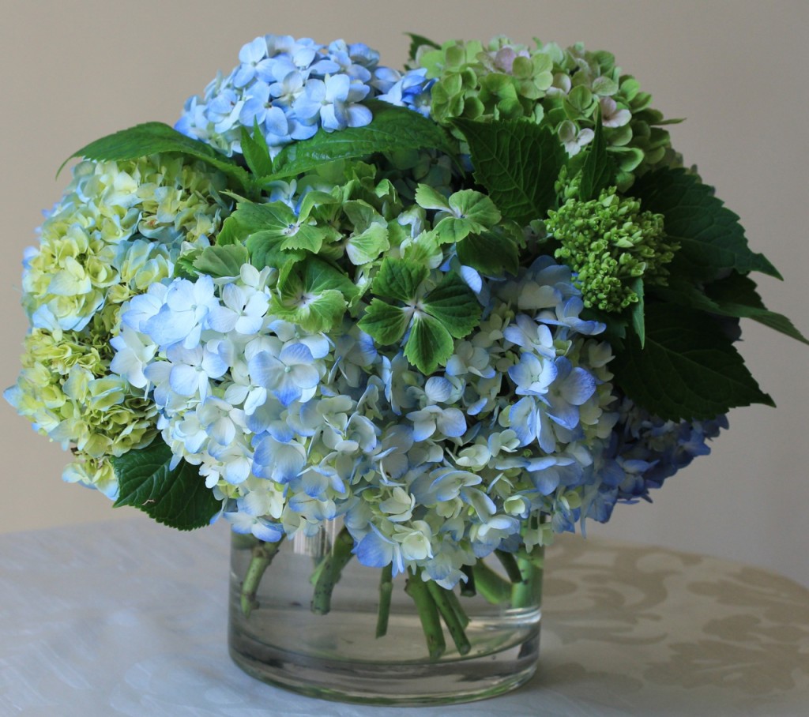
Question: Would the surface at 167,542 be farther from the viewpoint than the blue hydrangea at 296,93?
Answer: Yes.

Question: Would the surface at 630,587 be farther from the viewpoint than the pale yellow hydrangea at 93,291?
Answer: Yes.

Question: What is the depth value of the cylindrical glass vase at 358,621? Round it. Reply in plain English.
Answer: Looks like 85 centimeters.

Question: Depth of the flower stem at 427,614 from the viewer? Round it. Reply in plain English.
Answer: It's 85 centimeters away.

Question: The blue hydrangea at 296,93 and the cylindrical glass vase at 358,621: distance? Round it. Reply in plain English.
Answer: ~27 centimeters

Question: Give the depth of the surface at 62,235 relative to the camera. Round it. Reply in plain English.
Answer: It's roughly 82 centimeters from the lens.

